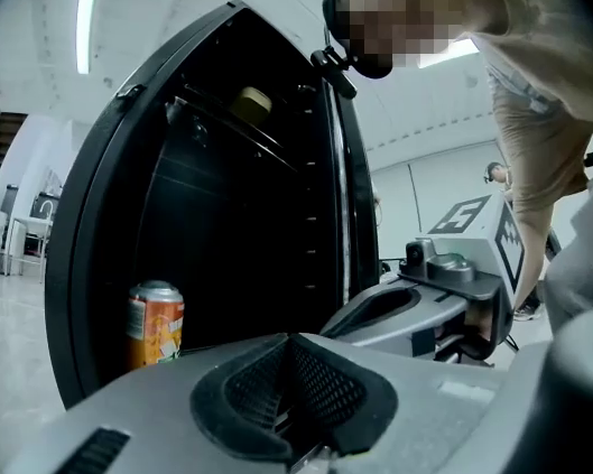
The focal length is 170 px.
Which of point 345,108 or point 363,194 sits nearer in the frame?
point 363,194

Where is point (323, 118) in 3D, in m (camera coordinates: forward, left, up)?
(0.395, -0.072, 0.313)

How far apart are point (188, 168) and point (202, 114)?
0.23 metres

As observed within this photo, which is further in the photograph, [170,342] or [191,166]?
[191,166]

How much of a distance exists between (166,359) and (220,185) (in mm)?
416

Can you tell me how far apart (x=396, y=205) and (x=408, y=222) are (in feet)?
1.27

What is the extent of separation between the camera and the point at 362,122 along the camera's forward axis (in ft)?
8.05

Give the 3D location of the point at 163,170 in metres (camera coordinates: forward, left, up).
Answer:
(0.321, 0.310, 0.160)

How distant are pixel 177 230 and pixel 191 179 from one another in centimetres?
13.2

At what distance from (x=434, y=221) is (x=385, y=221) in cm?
86.1

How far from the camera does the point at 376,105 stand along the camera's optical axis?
6.903 ft

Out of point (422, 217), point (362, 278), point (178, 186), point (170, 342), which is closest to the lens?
point (170, 342)

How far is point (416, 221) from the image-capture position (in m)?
2.58

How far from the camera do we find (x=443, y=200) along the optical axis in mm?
2319

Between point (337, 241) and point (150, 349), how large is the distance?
0.31 metres

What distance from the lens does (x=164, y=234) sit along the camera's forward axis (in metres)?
0.32

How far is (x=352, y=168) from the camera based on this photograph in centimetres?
33.5

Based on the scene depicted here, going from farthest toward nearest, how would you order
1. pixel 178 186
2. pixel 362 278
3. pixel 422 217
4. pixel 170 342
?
1. pixel 422 217
2. pixel 178 186
3. pixel 362 278
4. pixel 170 342

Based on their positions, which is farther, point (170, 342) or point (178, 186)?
point (178, 186)

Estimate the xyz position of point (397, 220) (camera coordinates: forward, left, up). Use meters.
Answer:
(2.804, -1.812, 0.319)

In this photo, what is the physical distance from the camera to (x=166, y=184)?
12.87 inches

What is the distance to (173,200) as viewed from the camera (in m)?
0.34

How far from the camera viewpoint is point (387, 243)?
9.408ft
